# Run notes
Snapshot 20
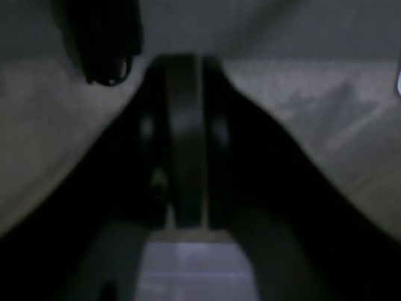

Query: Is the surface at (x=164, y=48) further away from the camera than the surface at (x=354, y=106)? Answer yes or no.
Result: no
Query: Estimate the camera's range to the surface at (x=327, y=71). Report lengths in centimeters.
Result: around 77.5 cm
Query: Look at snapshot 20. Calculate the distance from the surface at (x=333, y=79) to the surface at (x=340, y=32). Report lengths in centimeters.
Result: around 10.5 cm
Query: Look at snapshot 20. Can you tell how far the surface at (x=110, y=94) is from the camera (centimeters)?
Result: around 80.3 cm
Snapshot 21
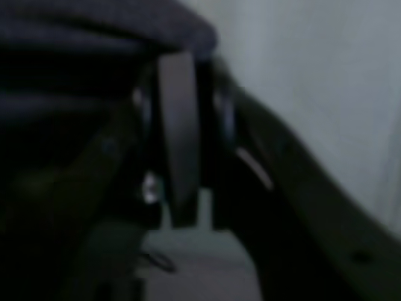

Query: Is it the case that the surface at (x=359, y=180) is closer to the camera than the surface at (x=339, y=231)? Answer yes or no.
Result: no
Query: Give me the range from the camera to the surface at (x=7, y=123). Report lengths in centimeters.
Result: around 19.1 cm
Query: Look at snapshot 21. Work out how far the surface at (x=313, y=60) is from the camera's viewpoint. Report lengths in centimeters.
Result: around 19.8 cm
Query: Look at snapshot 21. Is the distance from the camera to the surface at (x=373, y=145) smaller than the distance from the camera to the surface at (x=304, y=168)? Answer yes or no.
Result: no
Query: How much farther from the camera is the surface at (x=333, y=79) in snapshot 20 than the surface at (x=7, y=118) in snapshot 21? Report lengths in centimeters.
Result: 59.7 cm
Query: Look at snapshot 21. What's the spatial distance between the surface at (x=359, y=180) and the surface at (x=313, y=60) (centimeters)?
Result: around 6.1 cm
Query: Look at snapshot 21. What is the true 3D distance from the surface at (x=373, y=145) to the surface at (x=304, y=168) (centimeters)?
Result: around 13.1 cm
